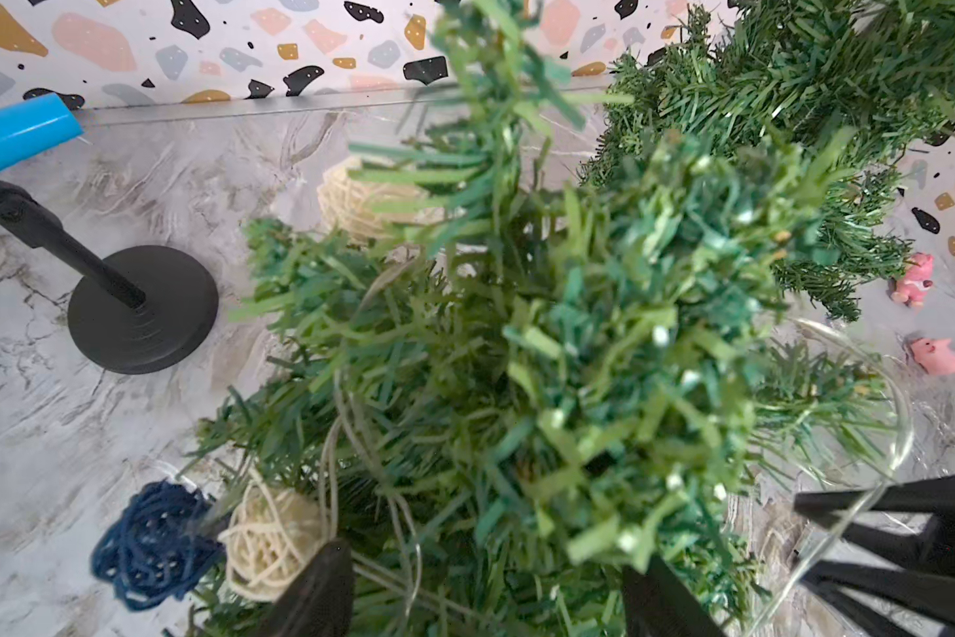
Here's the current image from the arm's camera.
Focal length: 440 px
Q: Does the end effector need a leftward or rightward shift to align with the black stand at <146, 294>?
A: Pretty sure it's left.
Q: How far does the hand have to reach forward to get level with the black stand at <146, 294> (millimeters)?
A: About 294 mm.
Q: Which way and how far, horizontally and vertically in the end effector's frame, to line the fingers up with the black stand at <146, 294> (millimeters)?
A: The gripper should go 306 mm to the left and 76 mm down.
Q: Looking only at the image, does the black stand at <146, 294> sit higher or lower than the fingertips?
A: In the image, the black stand at <146, 294> appears higher than the fingertips.
